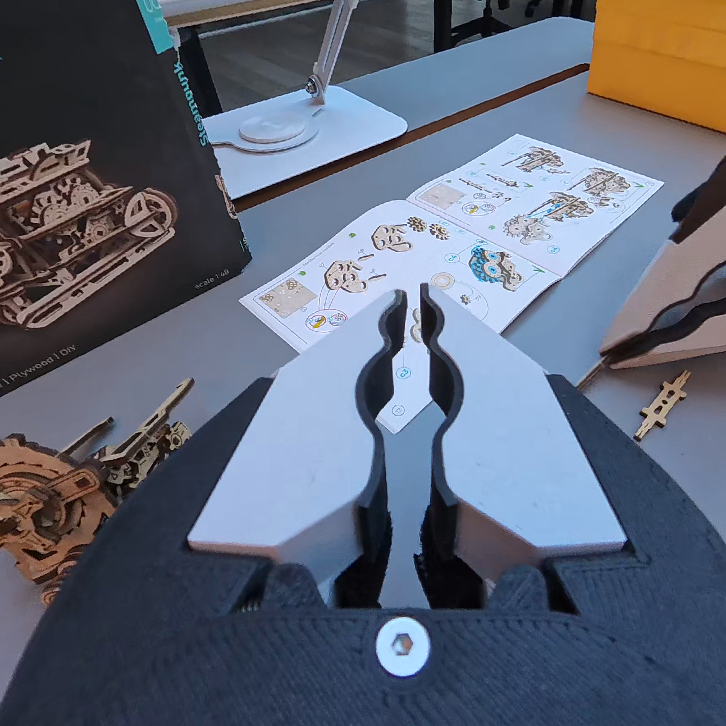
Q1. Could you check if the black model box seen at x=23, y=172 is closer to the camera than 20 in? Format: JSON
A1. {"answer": true}

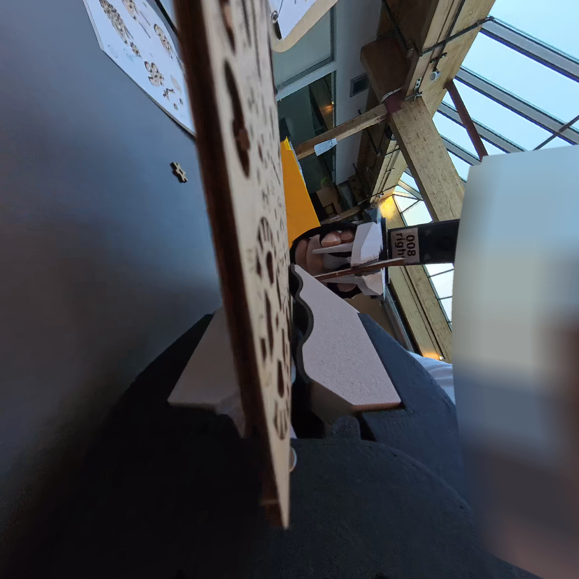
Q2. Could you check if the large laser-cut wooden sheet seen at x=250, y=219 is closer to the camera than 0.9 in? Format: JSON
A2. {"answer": false}

